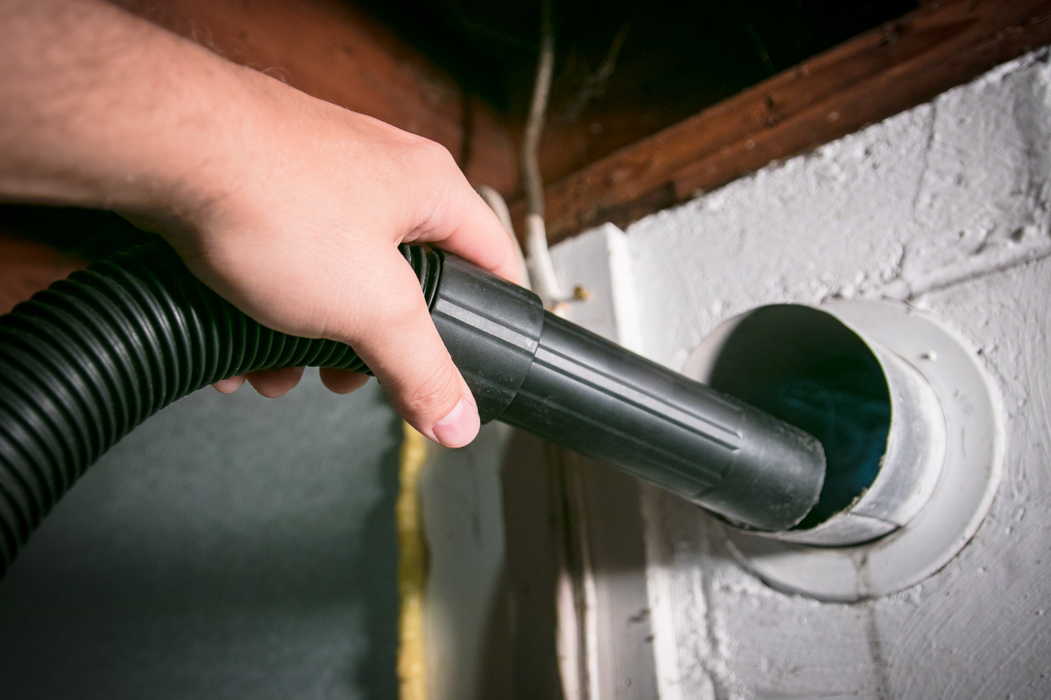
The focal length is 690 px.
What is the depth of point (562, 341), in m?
0.227
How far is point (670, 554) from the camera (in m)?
0.338
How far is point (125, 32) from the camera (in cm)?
15.5
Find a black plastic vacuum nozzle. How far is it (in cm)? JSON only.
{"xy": [620, 404], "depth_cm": 23.7}
